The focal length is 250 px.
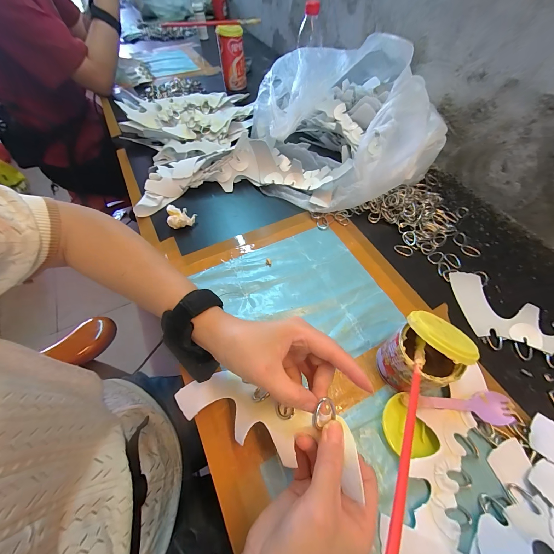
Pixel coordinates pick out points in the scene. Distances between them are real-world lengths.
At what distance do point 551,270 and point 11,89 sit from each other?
1.22m

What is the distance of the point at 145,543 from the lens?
29.1 centimetres

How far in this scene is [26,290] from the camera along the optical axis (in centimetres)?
117.9

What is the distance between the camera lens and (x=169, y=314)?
24.2 cm

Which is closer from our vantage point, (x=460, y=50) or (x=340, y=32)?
(x=460, y=50)

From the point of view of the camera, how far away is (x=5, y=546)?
0.18 meters

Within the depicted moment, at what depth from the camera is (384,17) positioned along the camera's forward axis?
20.03 inches

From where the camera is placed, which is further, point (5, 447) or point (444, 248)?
point (444, 248)

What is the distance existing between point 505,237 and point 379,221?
21.1 cm

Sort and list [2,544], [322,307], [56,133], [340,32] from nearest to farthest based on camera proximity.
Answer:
[2,544] < [322,307] < [340,32] < [56,133]

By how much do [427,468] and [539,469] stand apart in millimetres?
106

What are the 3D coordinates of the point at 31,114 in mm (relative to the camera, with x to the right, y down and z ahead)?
(-655, -433, 671)

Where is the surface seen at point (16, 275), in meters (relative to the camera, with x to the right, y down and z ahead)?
(-0.236, -0.002, 0.228)

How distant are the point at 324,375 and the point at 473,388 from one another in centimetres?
18.9

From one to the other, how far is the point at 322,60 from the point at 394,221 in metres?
0.34

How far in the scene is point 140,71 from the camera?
0.75 meters

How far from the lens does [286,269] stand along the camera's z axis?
385 millimetres

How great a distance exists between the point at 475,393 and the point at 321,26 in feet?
2.92

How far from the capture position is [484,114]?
0.43m

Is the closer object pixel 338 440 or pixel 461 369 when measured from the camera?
pixel 338 440

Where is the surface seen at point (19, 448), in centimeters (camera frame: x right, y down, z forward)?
(-20.4, 13.6, 20.0)

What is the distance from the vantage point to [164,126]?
52.3 cm

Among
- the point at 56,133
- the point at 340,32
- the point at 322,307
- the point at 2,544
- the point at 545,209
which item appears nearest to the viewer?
the point at 2,544
